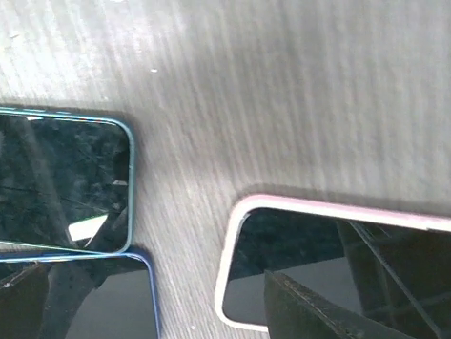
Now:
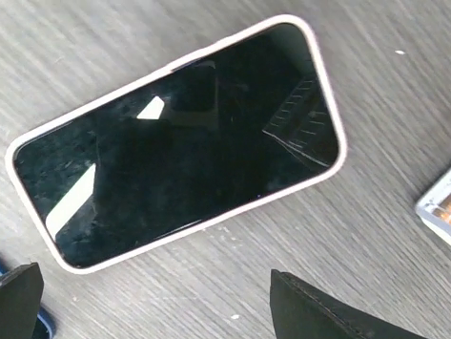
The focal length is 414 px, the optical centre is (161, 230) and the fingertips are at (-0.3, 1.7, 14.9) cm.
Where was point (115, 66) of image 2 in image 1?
[375, 187]
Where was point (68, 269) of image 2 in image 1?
[210, 308]
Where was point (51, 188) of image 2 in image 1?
[258, 254]
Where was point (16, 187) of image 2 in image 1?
[228, 236]
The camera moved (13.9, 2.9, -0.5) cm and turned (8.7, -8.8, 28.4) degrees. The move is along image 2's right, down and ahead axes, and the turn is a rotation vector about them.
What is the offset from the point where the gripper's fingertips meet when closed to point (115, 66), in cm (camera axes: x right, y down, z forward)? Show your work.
Match in image 1: (375, 187)
Lens distortion: small
Without the rotation = (375, 187) rotated by (-8.7, 8.8, -28.4) degrees = (418, 127)
Disparity in x = 418 - 115 = 303 px
Pixels from centre = 418 - 161 = 257 px
Depth = (focal length * move right - pixels from centre * move ahead) / disparity = (414 * 13.9 - 257 * (-0.5)) / 303 = (5754.6 - (-128.5)) / 303 = 5883.1 / 303 = 19.4 cm
Right of the camera = (x - centre x) * depth / focal length = (115 - 161) * 19.4 / 414 = -2.2 cm
Down from the camera = (y - centre y) * depth / focal length = (66 - 230) * 19.4 / 414 = -7.7 cm
Offset = (right, down, depth) - fingertips = (-2.2, -7.7, 19.4) - (-0.3, 1.7, 14.9) = (-1.9, -9.4, 4.5) cm
Between the fingers? no
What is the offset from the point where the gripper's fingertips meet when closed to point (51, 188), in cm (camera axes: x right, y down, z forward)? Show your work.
Match in image 1: (258, 254)
Lens distortion: small
Without the rotation = (258, 254) rotated by (-8.7, 8.8, -28.4) degrees = (343, 250)
Disparity in x = 343 - 51 = 292 px
Pixels from centre = 343 - 161 = 182 px
Depth = (focal length * move right - pixels from centre * move ahead) / disparity = (414 * 13.9 - 182 * (-0.5)) / 292 = (5754.6 - (-91)) / 292 = 5845.6 / 292 = 20.0 cm
Right of the camera = (x - centre x) * depth / focal length = (51 - 161) * 20.0 / 414 = -5.3 cm
Down from the camera = (y - centre y) * depth / focal length = (188 - 230) * 20.0 / 414 = -2.0 cm
Offset = (right, down, depth) - fingertips = (-5.3, -2.0, 20.0) - (-0.3, 1.7, 14.9) = (-5.0, -3.7, 5.1) cm
Between the fingers? no
